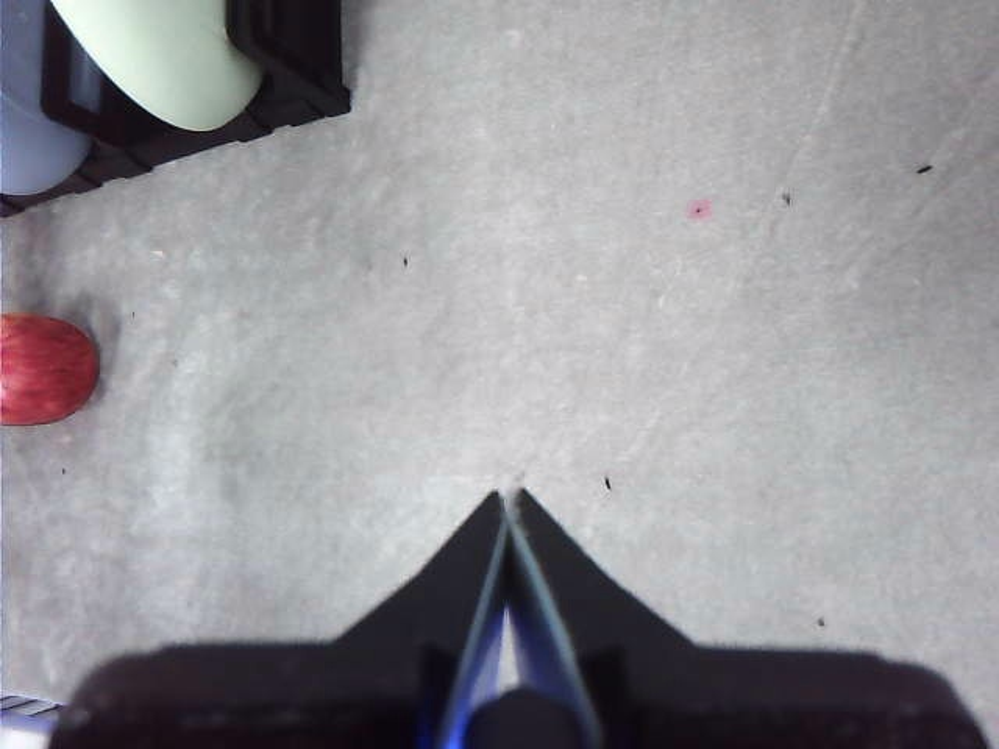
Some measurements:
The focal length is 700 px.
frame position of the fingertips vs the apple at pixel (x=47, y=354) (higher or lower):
lower
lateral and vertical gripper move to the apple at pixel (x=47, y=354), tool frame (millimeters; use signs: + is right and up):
-290, -78
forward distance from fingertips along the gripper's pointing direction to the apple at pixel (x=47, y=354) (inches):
11.9
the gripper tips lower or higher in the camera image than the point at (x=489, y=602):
higher
